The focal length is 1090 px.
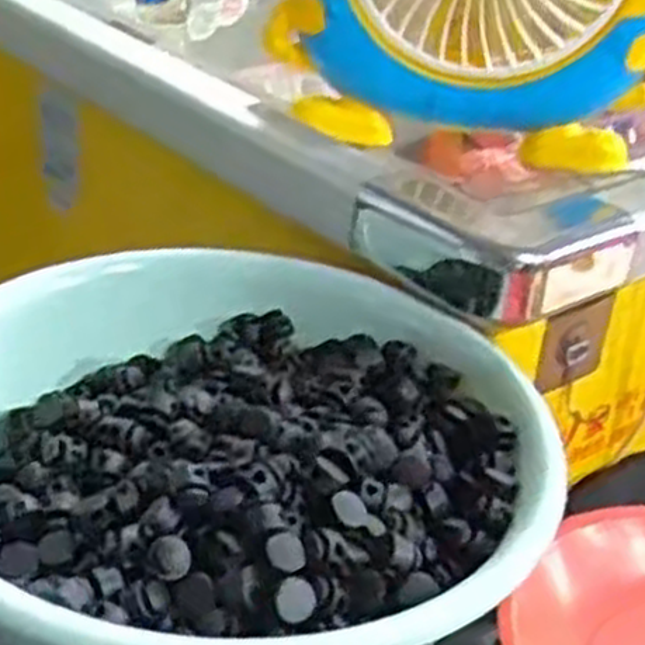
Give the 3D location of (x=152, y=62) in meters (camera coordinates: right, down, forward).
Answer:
(-0.127, -0.194, 0.807)

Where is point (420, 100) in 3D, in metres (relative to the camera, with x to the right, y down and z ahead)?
(0.066, -0.150, 0.734)

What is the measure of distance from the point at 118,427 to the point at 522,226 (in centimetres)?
38.8

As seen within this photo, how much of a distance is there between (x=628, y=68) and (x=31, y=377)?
43.0 centimetres

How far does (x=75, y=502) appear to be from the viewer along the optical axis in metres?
0.464

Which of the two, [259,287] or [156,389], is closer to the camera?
[156,389]

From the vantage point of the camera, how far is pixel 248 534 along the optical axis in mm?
430

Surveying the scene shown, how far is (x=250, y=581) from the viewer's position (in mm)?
421

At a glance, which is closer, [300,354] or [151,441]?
[151,441]

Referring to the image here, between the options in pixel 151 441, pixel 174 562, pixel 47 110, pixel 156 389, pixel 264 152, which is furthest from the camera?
pixel 47 110

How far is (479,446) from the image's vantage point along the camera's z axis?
0.514 meters

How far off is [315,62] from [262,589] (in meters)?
0.424

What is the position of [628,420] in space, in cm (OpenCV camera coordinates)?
(21.1, 6.8, 76.4)

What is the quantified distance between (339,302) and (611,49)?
25.9 cm

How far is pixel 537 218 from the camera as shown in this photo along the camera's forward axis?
0.772 m

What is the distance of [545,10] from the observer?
0.699 metres

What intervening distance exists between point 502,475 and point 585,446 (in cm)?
27.5

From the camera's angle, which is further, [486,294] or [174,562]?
[486,294]

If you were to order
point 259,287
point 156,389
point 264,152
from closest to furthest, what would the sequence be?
1. point 156,389
2. point 259,287
3. point 264,152

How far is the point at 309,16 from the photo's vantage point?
72.3 centimetres

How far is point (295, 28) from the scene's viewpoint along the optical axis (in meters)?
0.733

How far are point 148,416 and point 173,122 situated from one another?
0.313 m

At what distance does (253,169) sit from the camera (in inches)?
28.02
